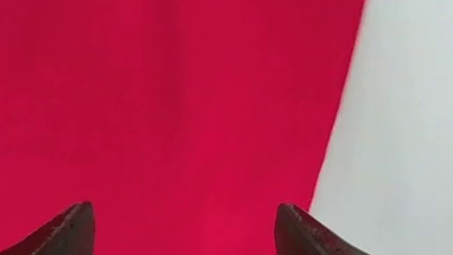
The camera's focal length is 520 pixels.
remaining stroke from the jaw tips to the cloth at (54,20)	18.1 centimetres.
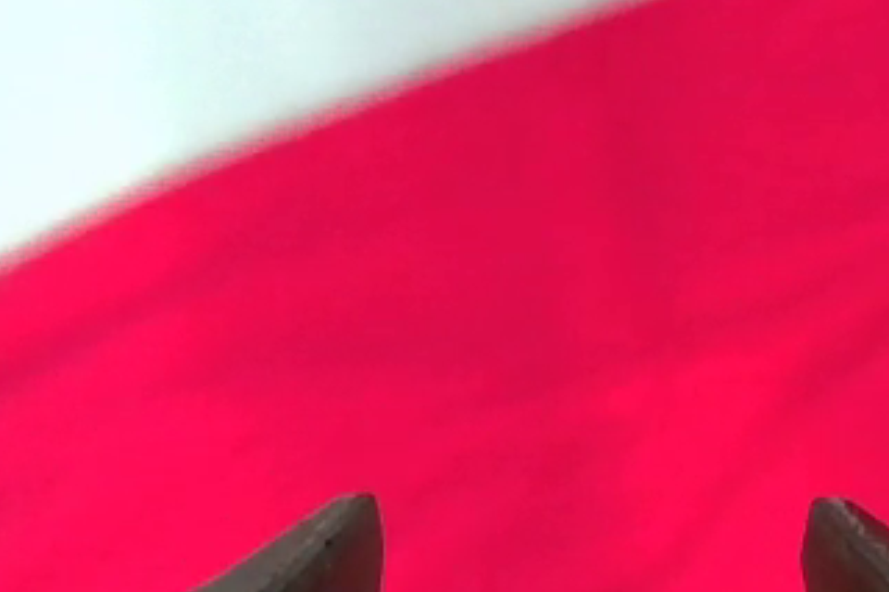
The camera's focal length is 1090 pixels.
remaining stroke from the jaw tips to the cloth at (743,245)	16.6 centimetres.
